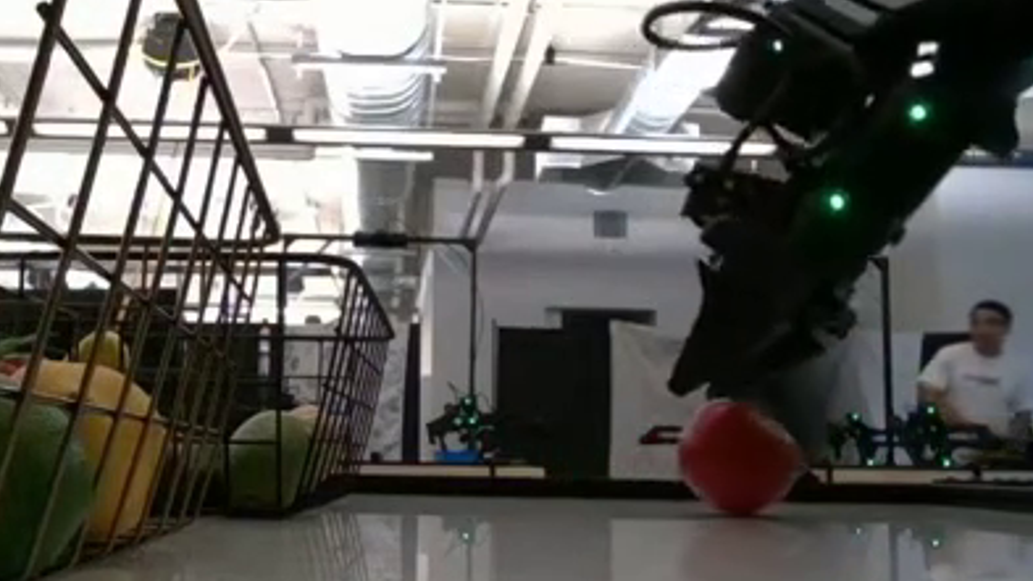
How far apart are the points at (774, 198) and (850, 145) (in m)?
0.05
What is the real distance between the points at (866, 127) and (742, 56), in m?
0.08
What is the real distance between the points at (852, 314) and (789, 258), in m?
0.15
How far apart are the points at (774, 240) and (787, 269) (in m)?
0.02
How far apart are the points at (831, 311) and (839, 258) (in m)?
0.11
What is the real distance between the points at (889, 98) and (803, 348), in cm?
15.6
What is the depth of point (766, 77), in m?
0.49
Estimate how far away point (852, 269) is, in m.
0.48
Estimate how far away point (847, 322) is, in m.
0.54
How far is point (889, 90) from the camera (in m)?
0.46
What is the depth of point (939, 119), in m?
0.45
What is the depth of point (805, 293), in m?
0.43
